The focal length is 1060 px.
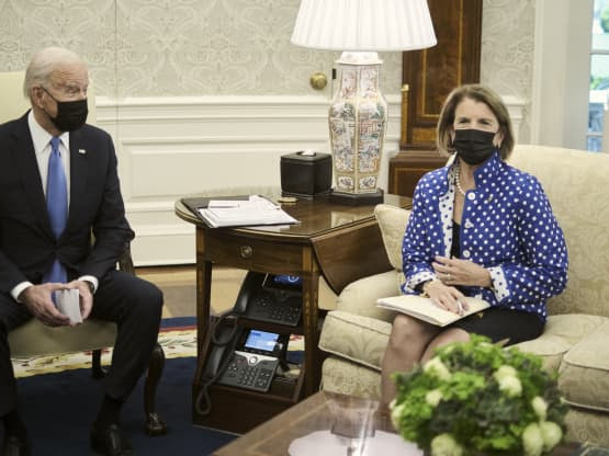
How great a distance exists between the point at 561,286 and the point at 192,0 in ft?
8.92

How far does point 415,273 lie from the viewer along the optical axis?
301 cm

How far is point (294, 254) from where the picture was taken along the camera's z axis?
3.09m

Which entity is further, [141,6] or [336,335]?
[141,6]

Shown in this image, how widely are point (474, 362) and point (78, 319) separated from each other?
147 cm

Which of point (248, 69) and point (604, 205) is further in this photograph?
point (248, 69)

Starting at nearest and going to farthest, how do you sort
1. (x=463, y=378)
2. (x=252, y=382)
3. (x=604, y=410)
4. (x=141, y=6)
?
(x=463, y=378), (x=604, y=410), (x=252, y=382), (x=141, y=6)

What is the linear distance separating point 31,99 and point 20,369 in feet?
3.69

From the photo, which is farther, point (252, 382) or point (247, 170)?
point (247, 170)

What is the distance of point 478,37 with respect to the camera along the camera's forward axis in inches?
198

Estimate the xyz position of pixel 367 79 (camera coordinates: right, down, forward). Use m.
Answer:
(0.20, -0.48, 3.43)

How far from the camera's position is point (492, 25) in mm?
5086

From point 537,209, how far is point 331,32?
3.00 ft

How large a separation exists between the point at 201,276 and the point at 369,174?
0.65 meters

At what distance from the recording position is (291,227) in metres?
3.15

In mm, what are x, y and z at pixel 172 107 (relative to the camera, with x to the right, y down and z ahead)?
(-633, -578, 5093)

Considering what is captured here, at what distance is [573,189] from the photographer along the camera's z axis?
3.19m

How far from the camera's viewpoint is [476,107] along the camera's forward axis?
9.80ft

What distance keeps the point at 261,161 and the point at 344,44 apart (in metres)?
1.97

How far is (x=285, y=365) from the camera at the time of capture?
3.27 metres

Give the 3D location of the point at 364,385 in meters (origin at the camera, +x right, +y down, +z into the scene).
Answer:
(0.17, 0.44, 3.00)

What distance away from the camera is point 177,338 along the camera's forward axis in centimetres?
417

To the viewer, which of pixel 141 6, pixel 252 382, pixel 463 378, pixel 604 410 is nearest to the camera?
pixel 463 378
